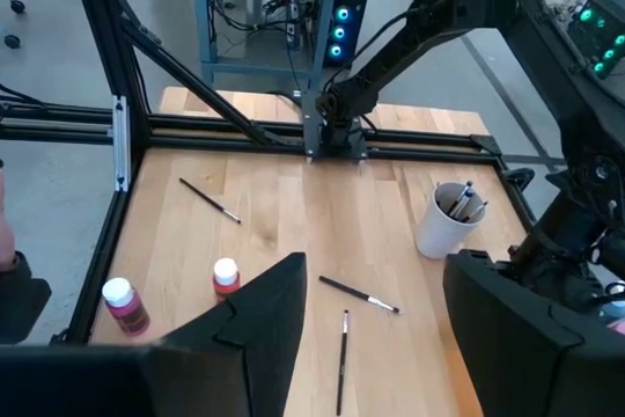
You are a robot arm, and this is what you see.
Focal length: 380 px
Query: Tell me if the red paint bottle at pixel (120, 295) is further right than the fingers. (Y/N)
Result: N
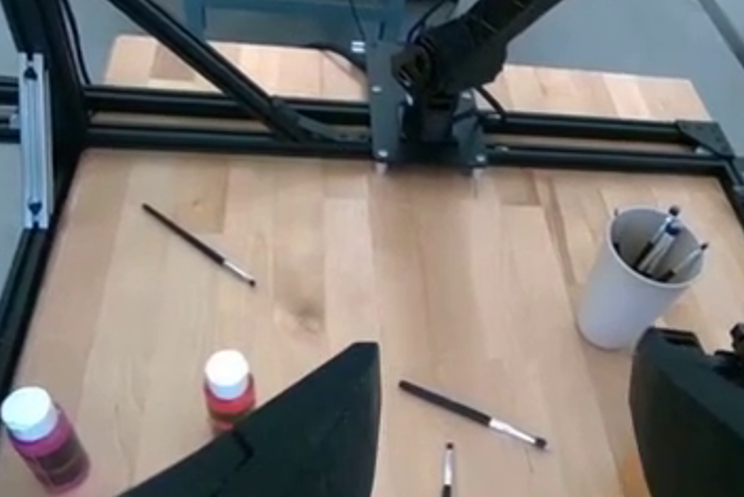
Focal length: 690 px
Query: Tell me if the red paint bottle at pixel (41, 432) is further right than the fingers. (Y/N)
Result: N
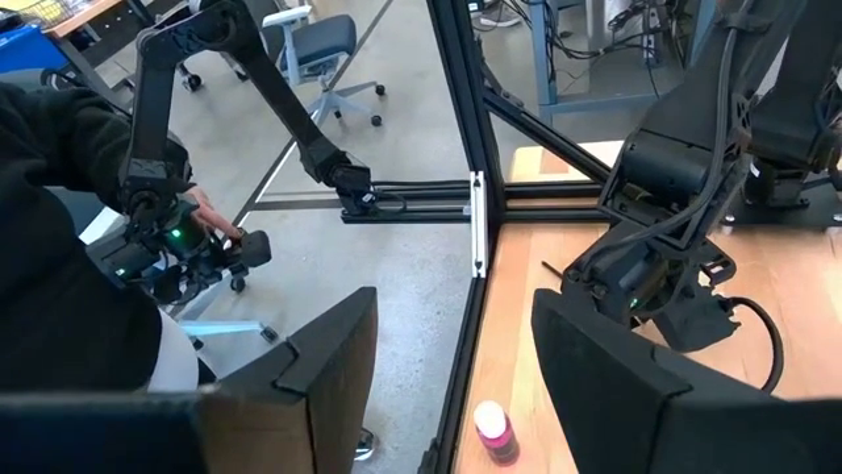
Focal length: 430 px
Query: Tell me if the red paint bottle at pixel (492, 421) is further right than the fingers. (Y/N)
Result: Y
